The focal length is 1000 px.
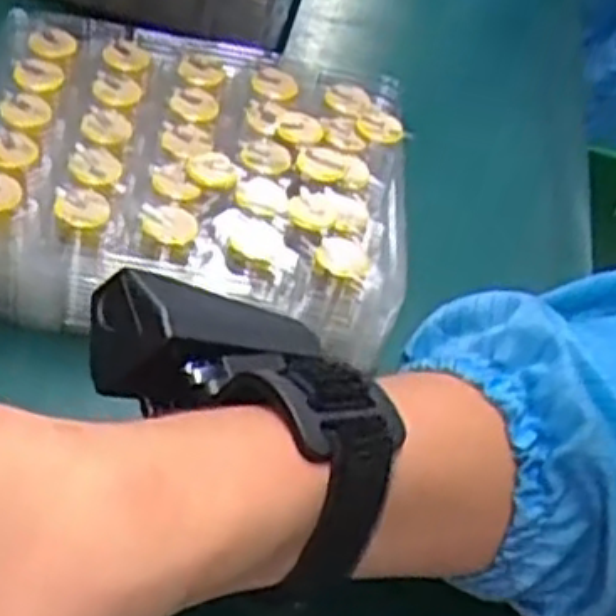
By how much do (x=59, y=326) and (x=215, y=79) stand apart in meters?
0.13

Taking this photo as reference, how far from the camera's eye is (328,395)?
24.9 cm

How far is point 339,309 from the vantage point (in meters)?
0.37

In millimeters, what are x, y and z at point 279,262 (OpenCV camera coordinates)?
(-11, -15, 362)

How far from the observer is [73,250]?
35.3cm

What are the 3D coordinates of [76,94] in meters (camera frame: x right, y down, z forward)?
(-0.094, -0.085, 0.412)

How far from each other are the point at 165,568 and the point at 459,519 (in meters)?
0.10

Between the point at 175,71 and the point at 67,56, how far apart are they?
0.147 feet

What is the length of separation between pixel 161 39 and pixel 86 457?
0.28m

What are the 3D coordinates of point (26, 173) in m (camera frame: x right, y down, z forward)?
(-0.103, -0.048, 0.368)

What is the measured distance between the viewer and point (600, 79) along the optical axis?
0.87 metres

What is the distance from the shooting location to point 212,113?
416mm

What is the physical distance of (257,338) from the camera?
0.29m

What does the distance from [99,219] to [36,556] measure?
0.19m

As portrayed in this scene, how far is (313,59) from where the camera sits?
22.03 inches

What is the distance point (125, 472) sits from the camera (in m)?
0.21

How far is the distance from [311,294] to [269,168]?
6.1 centimetres

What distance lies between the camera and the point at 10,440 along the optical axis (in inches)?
7.73
